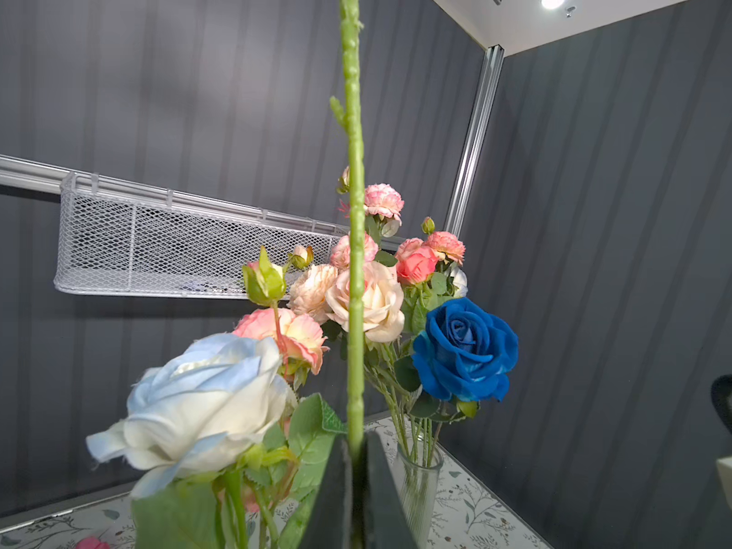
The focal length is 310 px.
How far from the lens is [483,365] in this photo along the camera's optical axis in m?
0.21

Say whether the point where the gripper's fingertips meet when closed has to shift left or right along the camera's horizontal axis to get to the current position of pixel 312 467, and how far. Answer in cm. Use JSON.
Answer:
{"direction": "left", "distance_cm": 2.8}

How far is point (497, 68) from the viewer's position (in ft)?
2.57

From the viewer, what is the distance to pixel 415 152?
2.398 ft

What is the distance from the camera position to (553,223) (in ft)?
2.21

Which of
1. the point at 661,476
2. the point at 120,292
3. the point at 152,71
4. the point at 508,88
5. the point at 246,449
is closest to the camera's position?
the point at 246,449

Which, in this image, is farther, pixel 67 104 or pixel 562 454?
pixel 562 454

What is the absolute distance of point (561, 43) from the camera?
2.224 feet

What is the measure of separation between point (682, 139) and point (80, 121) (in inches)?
35.54

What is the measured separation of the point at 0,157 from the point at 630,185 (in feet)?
3.07

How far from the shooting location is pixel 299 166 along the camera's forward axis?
0.57 m

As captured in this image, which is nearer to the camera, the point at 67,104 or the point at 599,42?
the point at 67,104

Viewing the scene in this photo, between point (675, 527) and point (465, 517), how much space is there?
322 millimetres

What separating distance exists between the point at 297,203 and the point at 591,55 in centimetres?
65.0

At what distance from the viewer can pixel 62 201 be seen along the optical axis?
1.208 feet

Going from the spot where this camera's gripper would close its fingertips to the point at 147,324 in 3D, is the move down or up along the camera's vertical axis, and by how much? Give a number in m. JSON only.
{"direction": "down", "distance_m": 0.025}

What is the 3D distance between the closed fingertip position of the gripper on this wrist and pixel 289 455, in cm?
10.5

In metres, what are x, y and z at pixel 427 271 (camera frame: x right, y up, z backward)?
(0.098, 0.004, -0.496)

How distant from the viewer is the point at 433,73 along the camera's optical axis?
70.3cm

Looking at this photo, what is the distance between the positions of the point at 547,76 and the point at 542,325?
1.687ft

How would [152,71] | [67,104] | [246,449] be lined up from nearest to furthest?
[246,449], [67,104], [152,71]

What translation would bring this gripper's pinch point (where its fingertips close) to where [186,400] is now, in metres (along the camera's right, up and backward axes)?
(-0.069, 0.003, -0.029)

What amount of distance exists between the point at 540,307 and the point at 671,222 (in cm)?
25.0

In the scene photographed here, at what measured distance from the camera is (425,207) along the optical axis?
0.80m

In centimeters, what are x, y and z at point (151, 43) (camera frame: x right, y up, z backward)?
(-29.0, 29.2, -40.4)

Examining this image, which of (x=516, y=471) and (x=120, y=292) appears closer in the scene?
(x=120, y=292)
